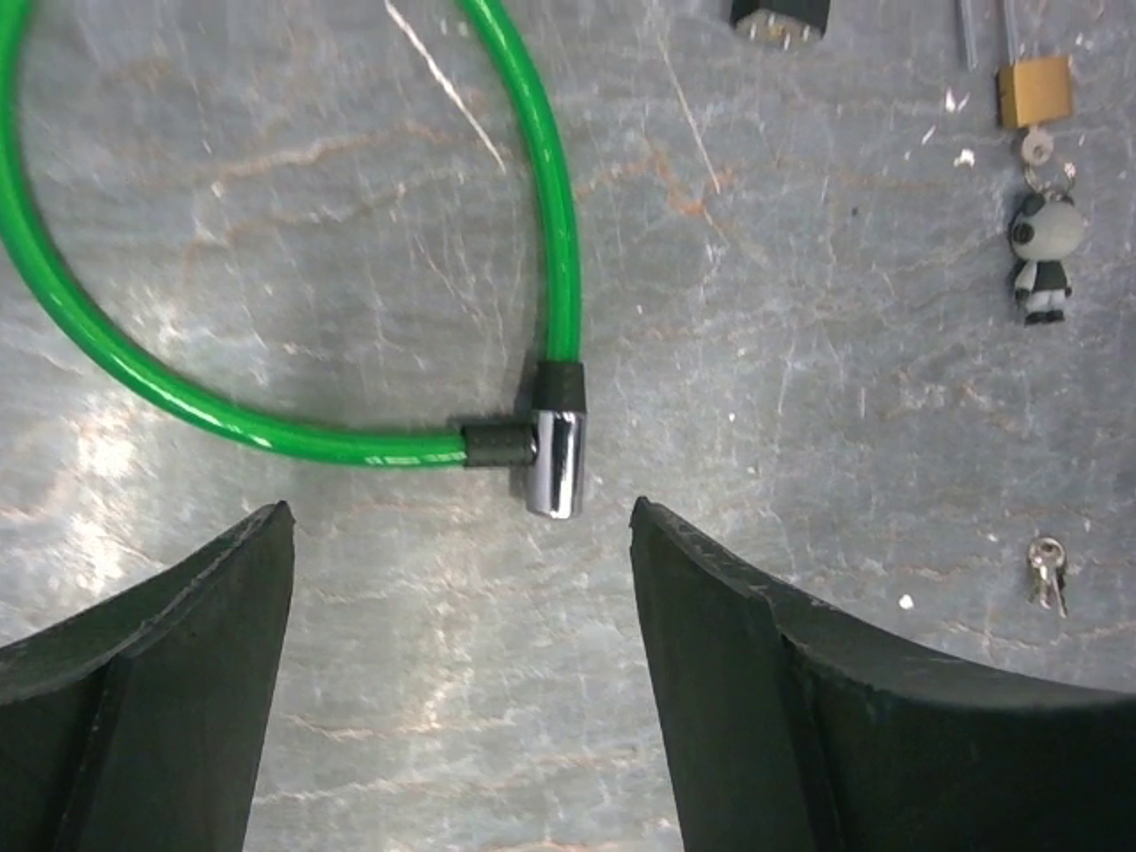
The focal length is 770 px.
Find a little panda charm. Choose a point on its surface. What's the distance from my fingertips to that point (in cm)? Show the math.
Where the fingertips would meet: at (463, 524), depth ≈ 14.9 cm
Little panda charm: at (1049, 226), depth ≈ 32.9 cm
Forward = object depth - fingertip depth = 32.9 - 14.9 = 18.0 cm
Right of the fingertips ≈ 25.1 cm
Down from the fingertips ≈ -10.6 cm
Straight-line distance = sqrt(forward^2 + right^2 + down^2) = sqrt(18.0^2 + 25.1^2 + (-10.6)^2) = 32.7 cm
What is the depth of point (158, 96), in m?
0.251
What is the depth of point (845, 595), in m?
0.353
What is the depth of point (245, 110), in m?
0.258
